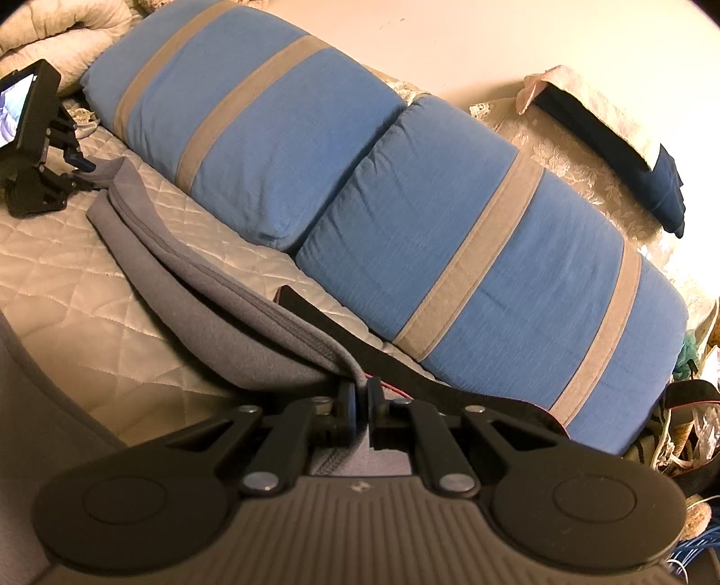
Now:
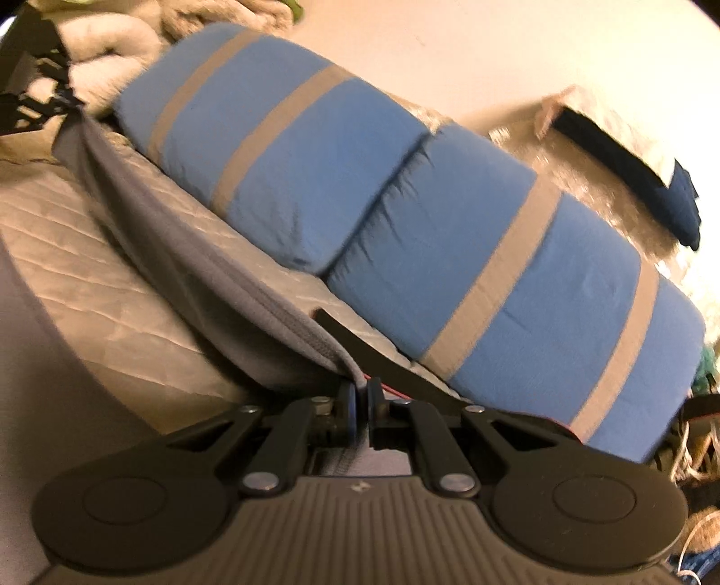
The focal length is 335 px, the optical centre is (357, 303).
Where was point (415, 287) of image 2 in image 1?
[387, 265]
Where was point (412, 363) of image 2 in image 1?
[385, 344]
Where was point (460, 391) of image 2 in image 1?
[435, 373]
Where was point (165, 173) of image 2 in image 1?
[130, 147]
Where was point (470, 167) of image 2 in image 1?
[448, 141]
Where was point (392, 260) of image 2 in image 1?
[364, 236]
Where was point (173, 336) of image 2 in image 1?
[127, 320]
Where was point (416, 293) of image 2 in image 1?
[388, 271]
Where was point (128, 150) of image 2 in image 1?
[94, 126]
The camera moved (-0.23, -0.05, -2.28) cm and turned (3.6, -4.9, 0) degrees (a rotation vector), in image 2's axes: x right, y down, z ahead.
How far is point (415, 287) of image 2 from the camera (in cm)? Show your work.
In image 1: (387, 265)
Lens distortion: small
Without the rotation = (387, 265) rotated by (-3.6, 4.9, 0) degrees = (416, 286)
Shift in x = 416 − 415 = 1 px, too small to triangulate
Estimated depth ≈ 41.0 cm
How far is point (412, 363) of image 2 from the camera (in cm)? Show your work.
In image 1: (385, 344)
Lens distortion: small
Without the rotation = (385, 344) rotated by (-3.6, 4.9, 0) degrees = (415, 366)
Shift in x = 415 − 412 = 3 px, too small to triangulate
Estimated depth ≈ 42.1 cm
